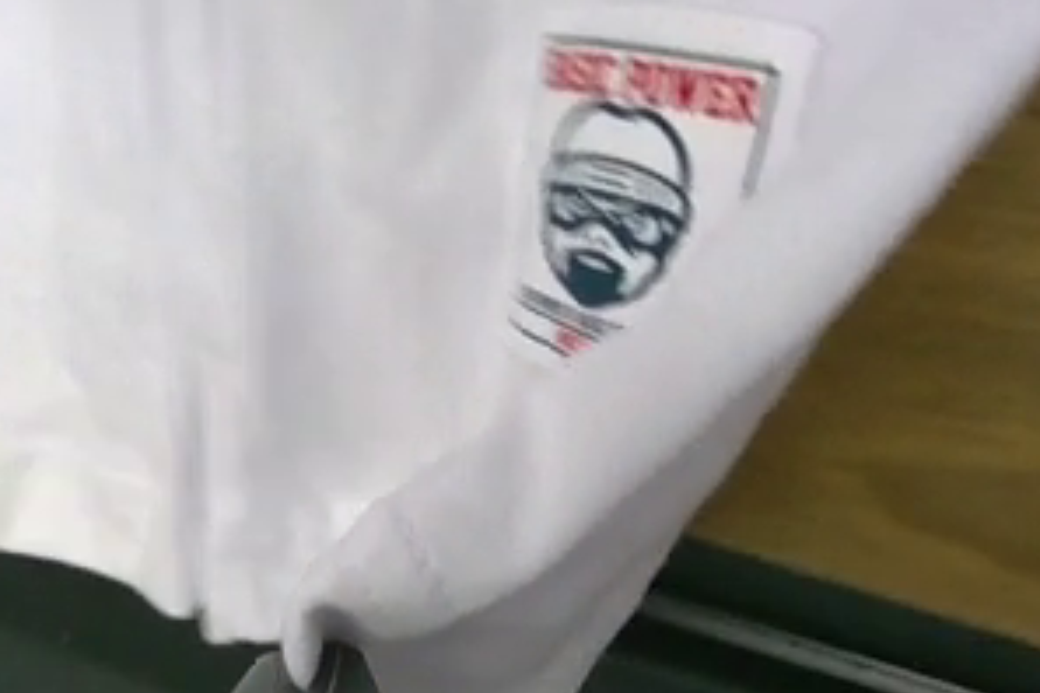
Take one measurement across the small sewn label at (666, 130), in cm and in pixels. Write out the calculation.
Actual size ~ 3.6 cm
Endpoints: (639, 313), (684, 12)
Apparent size = sqrt((684 - 639)**2 + (313 - 12)**2) = 304 px
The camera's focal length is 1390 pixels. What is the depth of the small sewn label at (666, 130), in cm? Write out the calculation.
Distance = focal length * actual size / apparent size = 1390 * 3.6 / 304 = 16.5 cm
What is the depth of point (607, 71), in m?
0.165
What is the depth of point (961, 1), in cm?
14.7
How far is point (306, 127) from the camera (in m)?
0.184
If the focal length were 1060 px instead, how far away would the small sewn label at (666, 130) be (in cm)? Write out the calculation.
Distance = focal length * actual size / apparent size = 1060 * 3.6 / 304 = 12.6 cm
